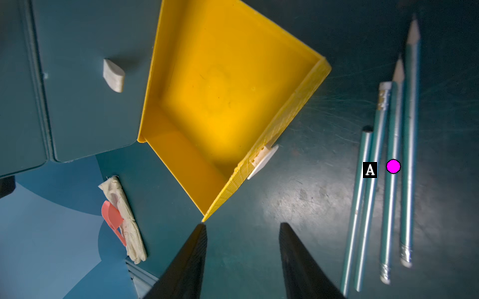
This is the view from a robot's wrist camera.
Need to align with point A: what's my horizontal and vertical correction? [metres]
Correction is 0.120 metres right and 0.013 metres up.

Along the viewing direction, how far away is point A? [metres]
I'd estimate 0.135 metres.

